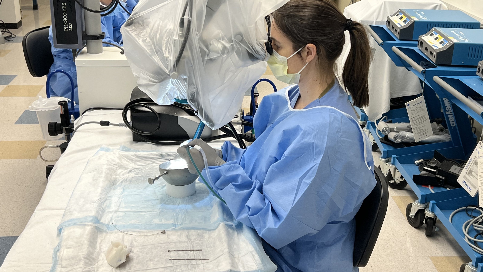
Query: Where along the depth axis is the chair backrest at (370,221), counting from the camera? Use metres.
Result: 1.783 metres.
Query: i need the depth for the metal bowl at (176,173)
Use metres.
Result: About 1.853 metres from the camera.
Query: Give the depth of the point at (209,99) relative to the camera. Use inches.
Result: That's 69.3 inches.
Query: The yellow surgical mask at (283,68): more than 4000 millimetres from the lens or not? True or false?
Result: False.
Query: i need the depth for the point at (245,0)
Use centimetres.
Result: 168.7 centimetres or so.
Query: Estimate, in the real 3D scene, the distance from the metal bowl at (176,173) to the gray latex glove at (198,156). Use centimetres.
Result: The distance is about 8.3 centimetres.
